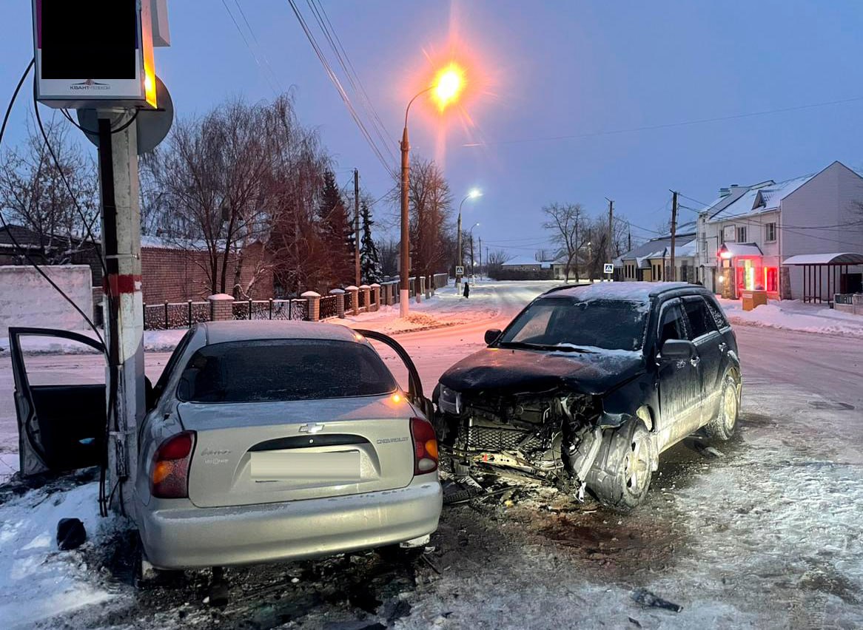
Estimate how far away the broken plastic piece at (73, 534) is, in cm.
405.9
